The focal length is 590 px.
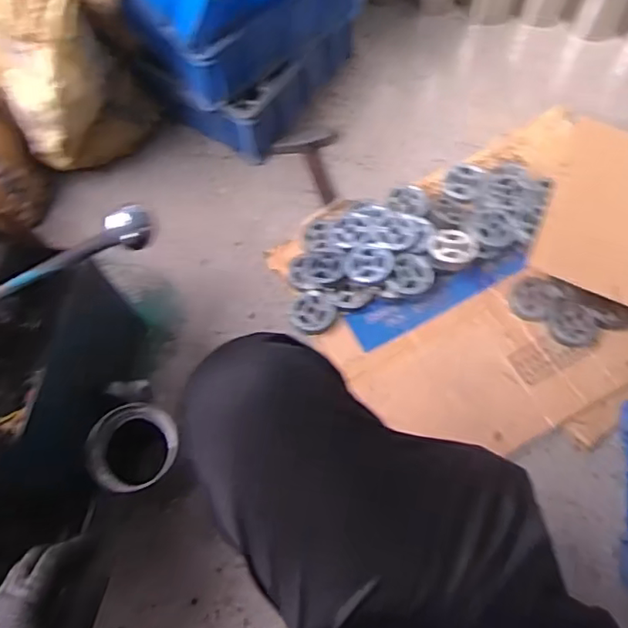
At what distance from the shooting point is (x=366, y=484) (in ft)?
1.584

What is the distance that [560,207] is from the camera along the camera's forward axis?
1127 millimetres

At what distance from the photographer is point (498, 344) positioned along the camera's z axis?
101.1 centimetres

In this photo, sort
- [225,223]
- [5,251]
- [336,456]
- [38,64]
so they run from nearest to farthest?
[336,456] → [5,251] → [38,64] → [225,223]

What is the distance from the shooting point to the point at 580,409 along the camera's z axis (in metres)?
0.978

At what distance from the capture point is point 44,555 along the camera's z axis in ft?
1.611

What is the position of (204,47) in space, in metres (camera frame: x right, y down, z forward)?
(-0.178, -0.430, 0.947)

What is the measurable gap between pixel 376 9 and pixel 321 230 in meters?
0.684

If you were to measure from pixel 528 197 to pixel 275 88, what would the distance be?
520 millimetres

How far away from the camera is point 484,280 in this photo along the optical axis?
42.31 inches

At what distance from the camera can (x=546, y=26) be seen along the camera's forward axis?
4.415 ft

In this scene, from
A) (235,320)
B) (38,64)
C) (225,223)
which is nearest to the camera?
(38,64)

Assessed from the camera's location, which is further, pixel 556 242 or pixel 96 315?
pixel 556 242

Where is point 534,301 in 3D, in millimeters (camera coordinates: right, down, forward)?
(386, -22, 1027)

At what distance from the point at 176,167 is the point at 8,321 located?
58.4cm

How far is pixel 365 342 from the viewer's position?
105.5 centimetres

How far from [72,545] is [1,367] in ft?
1.113

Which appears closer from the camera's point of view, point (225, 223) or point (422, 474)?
point (422, 474)

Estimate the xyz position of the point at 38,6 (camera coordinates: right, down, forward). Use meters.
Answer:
(-0.362, -0.405, 0.773)

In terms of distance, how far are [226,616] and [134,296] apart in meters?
0.568

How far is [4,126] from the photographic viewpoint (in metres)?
1.084

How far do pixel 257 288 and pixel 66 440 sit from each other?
0.420 meters
